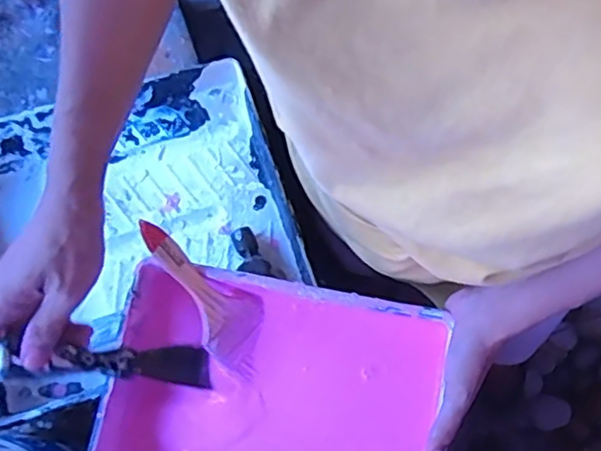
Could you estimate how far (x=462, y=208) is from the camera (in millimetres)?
298

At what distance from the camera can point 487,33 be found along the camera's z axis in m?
0.227

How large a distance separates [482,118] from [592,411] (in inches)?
48.14

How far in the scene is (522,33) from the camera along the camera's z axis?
0.220 meters

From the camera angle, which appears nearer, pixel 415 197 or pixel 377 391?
pixel 415 197

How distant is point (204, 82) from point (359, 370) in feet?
1.145

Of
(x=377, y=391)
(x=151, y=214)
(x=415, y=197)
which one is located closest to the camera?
(x=415, y=197)

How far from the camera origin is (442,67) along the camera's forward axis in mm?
243

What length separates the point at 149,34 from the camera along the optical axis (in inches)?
17.27

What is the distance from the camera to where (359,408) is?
0.521m

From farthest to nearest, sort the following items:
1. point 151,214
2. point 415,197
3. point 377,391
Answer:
point 151,214 > point 377,391 > point 415,197

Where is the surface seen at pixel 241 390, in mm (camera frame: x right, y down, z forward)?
(-50, 143, 530)

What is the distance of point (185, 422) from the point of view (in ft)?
1.716

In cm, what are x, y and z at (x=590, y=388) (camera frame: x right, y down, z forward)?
(63.8, 35.6, 125.1)

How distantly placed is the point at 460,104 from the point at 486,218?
0.067 m

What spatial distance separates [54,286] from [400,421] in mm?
290

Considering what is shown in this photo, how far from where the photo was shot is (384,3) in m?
0.233

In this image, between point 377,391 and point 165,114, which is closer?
point 377,391

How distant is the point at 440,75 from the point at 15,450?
460 mm

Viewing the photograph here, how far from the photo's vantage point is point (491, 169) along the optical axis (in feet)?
0.866

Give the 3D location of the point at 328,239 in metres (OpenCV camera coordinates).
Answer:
(0.036, 0.017, 0.724)

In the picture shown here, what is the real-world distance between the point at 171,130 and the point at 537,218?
1.615 feet
